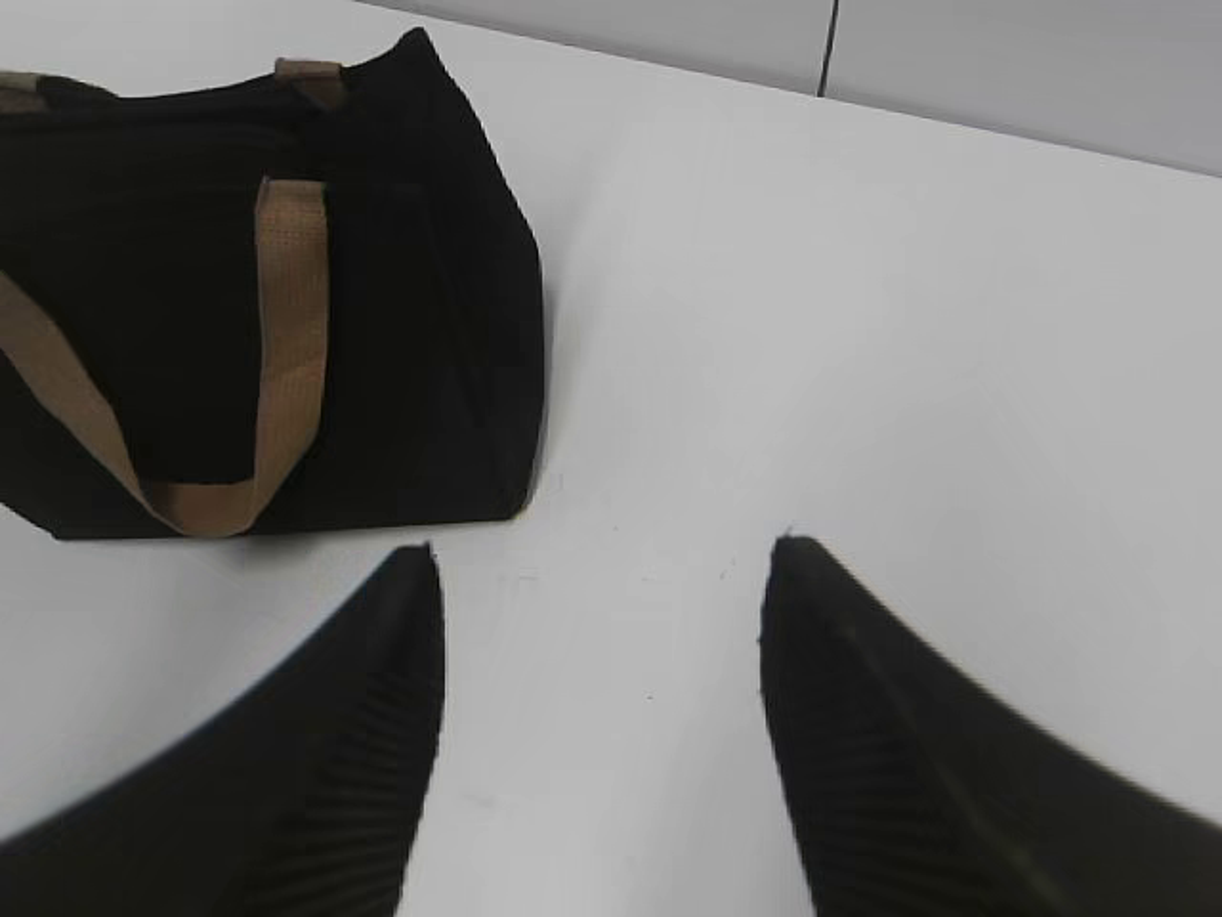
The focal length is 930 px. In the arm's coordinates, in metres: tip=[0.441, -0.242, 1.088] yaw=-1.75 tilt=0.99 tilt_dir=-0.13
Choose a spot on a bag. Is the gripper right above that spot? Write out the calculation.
Bag: pixel (268, 287)
Going straight down, the gripper lands at: (655, 891)
Offset right in the image ≈ -0.137 m
Offset up in the image ≈ 0.195 m
Image right, in the arm's axes = (cos(yaw), sin(yaw)) = (cos(-1.75), sin(-1.75)) = (-0.178, -0.984)
Image up, in the arm's axes = (-sin(yaw), cos(yaw)) = (0.984, -0.178)
Move = offset right × image right + offset up × image up = -0.137 × (-0.178, -0.984) + 0.195 × (0.984, -0.178) = (0.216, 0.100) m
Goal = tip + move = (0.441, -0.242) + (0.216, 0.100) = (0.657, -0.142) m
Distance to move = √(0.216² + 0.100²) = 0.238 m
Lined up (within 0.02 m)? 0.238 ≥ 0.02, so no
